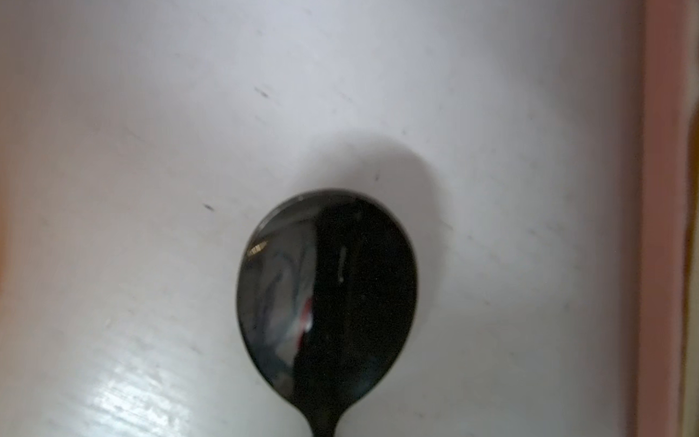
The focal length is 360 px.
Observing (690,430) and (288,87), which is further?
(690,430)

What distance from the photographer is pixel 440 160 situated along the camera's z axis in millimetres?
90

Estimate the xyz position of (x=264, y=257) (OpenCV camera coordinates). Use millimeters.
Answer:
(-19, 8, 77)

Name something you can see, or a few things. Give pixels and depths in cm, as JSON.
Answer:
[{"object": "black spoon", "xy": [328, 295], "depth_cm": 7.8}]

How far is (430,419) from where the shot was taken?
0.313 ft

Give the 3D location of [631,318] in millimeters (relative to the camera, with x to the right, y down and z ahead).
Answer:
(76, 26, 104)

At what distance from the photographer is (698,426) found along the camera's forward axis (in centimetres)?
10.6

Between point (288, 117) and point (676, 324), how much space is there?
11.4 centimetres

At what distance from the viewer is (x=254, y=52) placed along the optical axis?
0.262 feet

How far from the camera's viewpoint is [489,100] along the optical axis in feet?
0.30

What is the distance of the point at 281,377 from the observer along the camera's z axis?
0.252 ft

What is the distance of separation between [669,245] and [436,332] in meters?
0.06

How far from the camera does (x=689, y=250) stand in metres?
0.11

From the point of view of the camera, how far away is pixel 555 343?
0.330 feet

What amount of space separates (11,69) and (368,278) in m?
0.08

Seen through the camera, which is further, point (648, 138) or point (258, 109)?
point (648, 138)

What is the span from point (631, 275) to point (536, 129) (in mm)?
46
